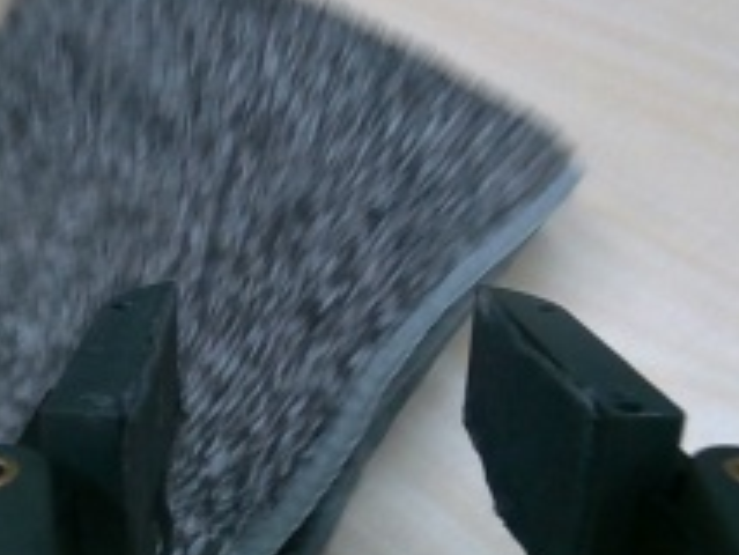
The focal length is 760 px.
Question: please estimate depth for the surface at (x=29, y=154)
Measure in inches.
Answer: 7

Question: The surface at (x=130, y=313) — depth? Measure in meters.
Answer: 0.09

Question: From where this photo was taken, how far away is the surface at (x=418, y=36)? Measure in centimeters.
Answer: 22

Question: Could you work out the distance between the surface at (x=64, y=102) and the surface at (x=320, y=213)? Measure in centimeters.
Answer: 7

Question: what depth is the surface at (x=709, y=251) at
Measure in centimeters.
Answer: 18

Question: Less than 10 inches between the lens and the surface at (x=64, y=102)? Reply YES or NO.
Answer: YES

